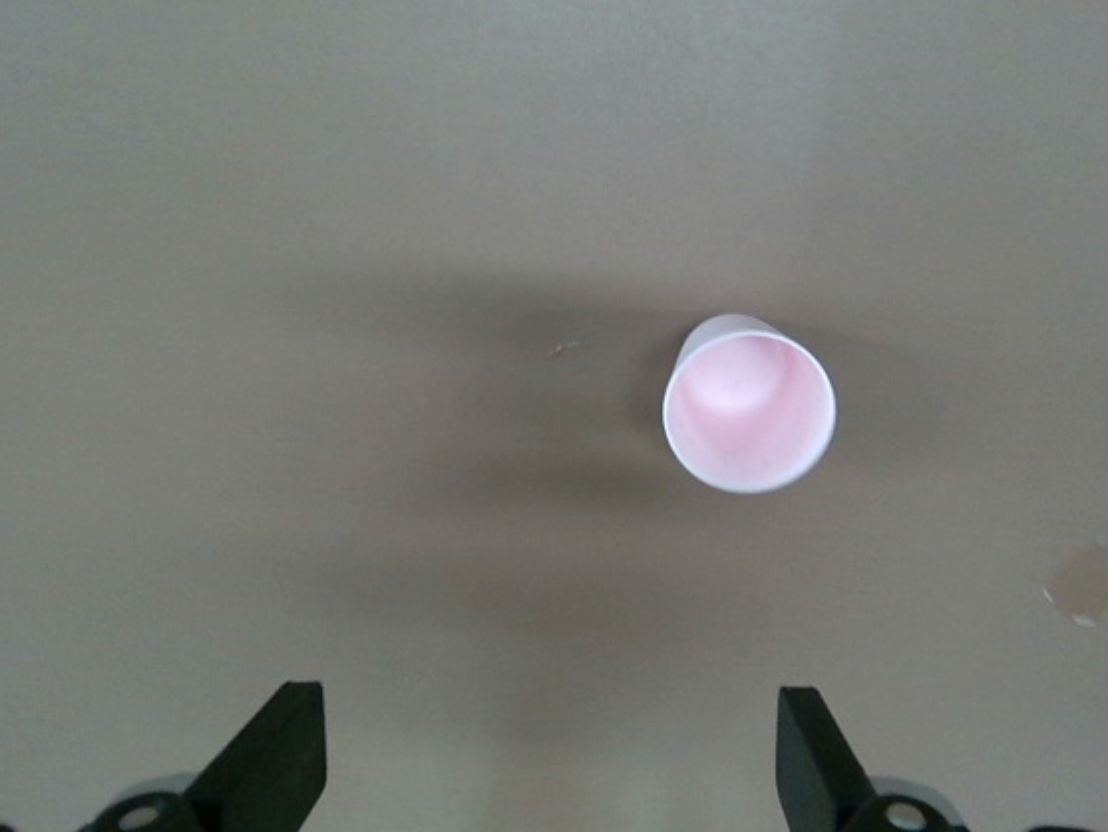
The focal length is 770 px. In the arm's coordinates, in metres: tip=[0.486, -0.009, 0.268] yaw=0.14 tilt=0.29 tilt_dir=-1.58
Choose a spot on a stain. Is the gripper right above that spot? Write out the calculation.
Stain: at (1103, 582)
Going straight down, the gripper lands at: (604, 341)
Offset right in the image ≈ 0.300 m
Offset up in the image ≈ -0.153 m
Image right, in the arm's axes = (cos(yaw), sin(yaw)) = (cos(0.14), sin(0.14)) = (0.990, 0.140)
Image up, in the arm's axes = (-sin(yaw), cos(yaw)) = (-0.140, 0.990)
Move = offset right × image right + offset up × image up = 0.300 × (0.990, 0.140) + (-0.153) × (-0.140, 0.990) = (0.318, -0.109) m
New position = tip + move = (0.486, -0.009) + (0.318, -0.109) = (0.804, -0.118) m
Distance to move = √(0.318² + (-0.109)²) = 0.336 m
Lined up (within 0.02 m)? 0.336 ≥ 0.02, so no
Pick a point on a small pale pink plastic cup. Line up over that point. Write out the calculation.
Small pale pink plastic cup: at (748, 399)
Going straight down, the gripper lands at: (604, 341)
Offset right in the image ≈ 0.078 m
Offset up in the image ≈ -0.029 m
Image right, in the arm's axes = (cos(yaw), sin(yaw)) = (cos(0.14), sin(0.14)) = (0.990, 0.140)
Image up, in the arm's axes = (-sin(yaw), cos(yaw)) = (-0.140, 0.990)
Move = offset right × image right + offset up × image up = 0.078 × (0.990, 0.140) + (-0.029) × (-0.140, 0.990) = (0.081, -0.018) m
New position = tip + move = (0.486, -0.009) + (0.081, -0.018) = (0.567, -0.027) m
Distance to move = √(0.081² + (-0.018)²) = 0.083 m
Already lined up (within 0.02 m)? 0.083 ≥ 0.02, so no
